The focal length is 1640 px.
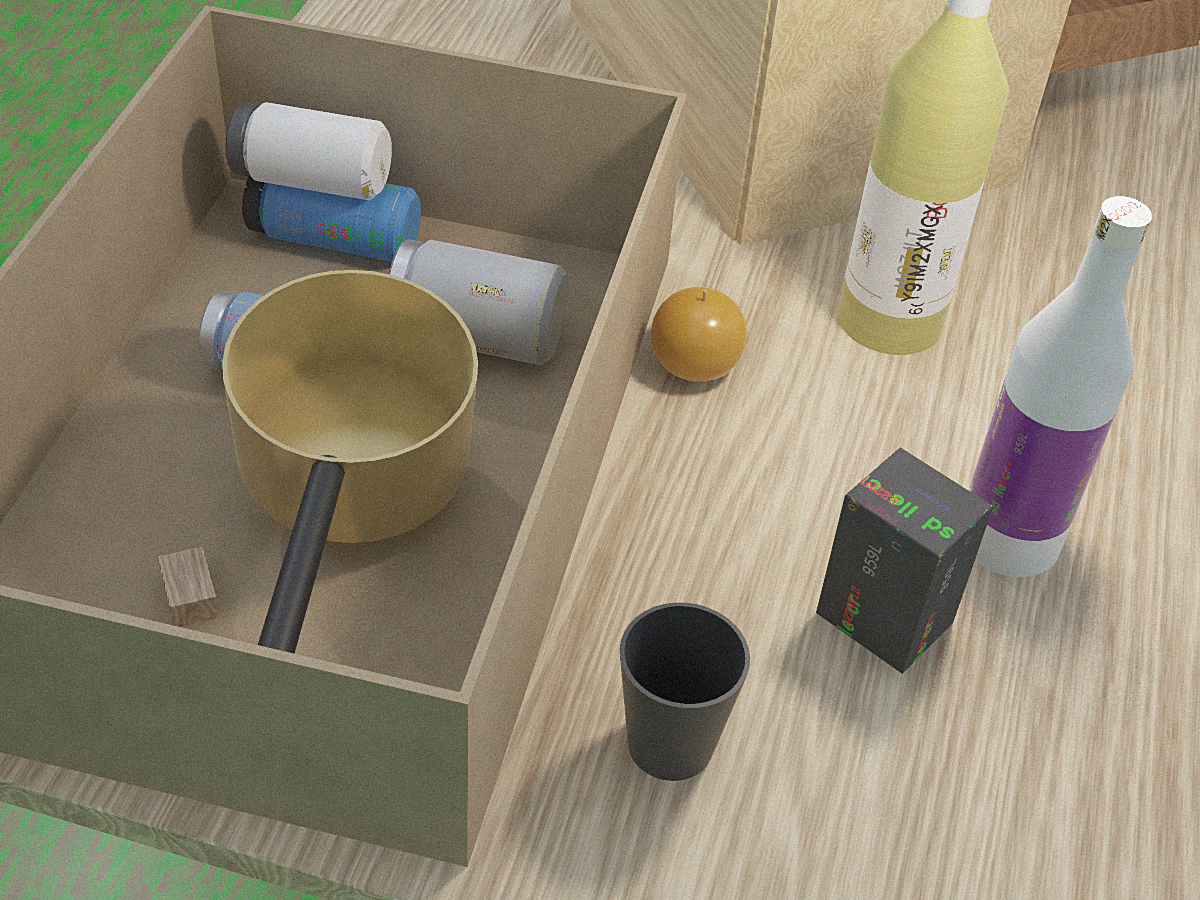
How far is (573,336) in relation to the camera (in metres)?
1.331

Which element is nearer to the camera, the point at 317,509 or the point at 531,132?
the point at 317,509

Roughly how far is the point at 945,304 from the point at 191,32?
0.641m

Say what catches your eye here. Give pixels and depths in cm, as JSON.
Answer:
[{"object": "bottle", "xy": [1059, 402], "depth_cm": 106.1}, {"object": "jar", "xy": [492, 295], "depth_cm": 125.2}]

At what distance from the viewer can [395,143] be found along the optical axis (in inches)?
54.29

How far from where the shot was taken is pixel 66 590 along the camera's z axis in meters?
1.121

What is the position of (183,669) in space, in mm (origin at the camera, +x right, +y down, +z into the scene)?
(-232, 122, 916)

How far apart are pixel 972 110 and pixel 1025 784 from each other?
0.474 meters

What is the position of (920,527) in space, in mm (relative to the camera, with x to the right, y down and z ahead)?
(204, 49, 1044)

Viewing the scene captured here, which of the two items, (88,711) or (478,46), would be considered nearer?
(88,711)

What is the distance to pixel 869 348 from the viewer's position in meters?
1.345

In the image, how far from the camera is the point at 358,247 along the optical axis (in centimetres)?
135.4

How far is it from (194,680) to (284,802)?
117 mm

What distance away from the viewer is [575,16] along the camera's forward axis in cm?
166.1

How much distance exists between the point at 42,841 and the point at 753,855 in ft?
4.134

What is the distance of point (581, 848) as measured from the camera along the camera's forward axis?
101.0 cm

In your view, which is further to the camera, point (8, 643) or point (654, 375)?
point (654, 375)

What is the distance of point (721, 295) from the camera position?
1.279 metres
